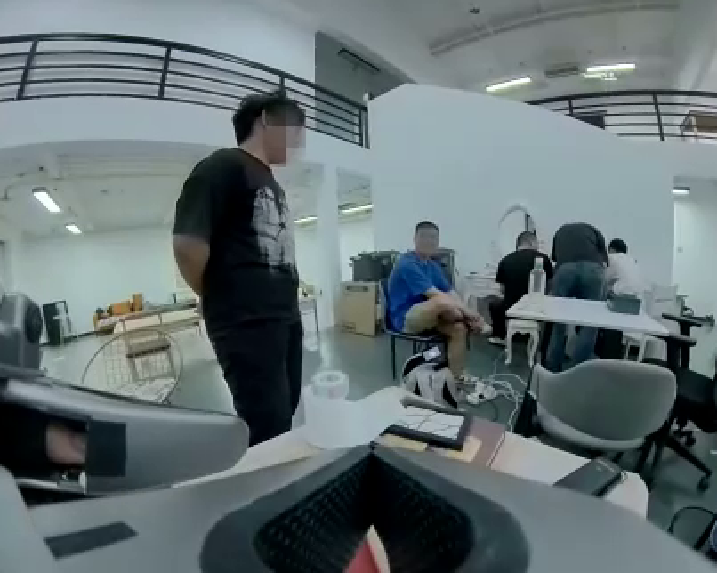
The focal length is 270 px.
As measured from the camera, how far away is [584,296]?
4.744ft

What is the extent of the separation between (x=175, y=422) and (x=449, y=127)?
3.870 m

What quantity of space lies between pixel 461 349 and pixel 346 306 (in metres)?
1.864

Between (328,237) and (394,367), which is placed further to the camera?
(328,237)

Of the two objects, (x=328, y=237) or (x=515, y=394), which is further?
(x=328, y=237)

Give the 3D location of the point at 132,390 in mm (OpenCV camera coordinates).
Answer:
(-1090, 470, 1026)

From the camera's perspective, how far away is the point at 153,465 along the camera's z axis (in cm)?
6.8

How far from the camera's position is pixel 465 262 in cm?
316.5

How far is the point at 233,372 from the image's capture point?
73.7 cm

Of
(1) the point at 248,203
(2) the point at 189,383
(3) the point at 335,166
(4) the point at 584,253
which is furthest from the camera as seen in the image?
(3) the point at 335,166

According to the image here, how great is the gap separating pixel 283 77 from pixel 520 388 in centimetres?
429.5

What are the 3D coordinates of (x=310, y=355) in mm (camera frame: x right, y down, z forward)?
(-511, 715, 2747)

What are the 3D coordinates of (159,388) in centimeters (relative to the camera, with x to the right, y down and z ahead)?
(-91.4, 44.4, 102.4)

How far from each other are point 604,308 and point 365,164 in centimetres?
367.4

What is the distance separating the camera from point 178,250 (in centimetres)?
67.8

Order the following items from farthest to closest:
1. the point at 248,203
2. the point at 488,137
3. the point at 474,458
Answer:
the point at 488,137
the point at 248,203
the point at 474,458

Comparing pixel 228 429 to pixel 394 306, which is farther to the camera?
pixel 394 306

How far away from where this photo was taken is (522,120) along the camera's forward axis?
2.518 meters

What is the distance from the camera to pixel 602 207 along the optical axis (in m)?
2.097

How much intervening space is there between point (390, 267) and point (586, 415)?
2.887 metres

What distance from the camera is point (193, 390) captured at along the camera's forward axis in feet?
7.110

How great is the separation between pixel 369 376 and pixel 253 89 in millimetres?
3496

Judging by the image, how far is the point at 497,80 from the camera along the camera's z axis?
12.469ft
